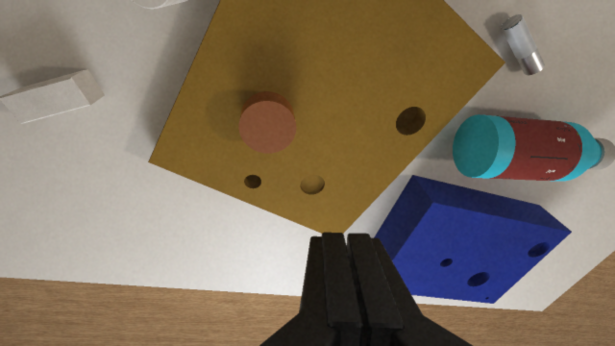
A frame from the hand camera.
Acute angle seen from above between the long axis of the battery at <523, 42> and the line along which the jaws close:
44°
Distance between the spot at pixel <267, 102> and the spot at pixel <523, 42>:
20.0 centimeters
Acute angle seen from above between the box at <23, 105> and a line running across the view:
13°
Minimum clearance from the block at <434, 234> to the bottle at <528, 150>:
2.7 centimeters
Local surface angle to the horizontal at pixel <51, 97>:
0°
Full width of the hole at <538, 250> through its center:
2.4 centimeters
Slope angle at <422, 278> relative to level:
0°
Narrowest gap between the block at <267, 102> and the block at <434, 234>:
2.9 centimeters
